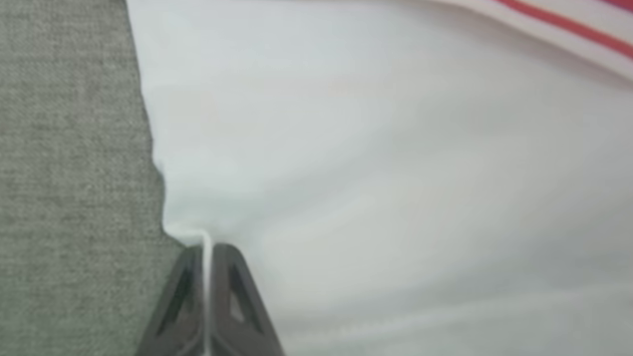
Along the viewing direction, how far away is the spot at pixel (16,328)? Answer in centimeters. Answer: about 8.1 centimeters
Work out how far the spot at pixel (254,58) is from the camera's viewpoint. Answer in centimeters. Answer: about 12.6 centimeters
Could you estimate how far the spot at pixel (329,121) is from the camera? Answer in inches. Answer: about 4.9 inches
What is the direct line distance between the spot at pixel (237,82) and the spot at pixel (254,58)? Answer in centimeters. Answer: about 0.8 centimeters
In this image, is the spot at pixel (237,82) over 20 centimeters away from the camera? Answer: no
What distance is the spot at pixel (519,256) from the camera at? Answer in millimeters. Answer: about 127 millimeters
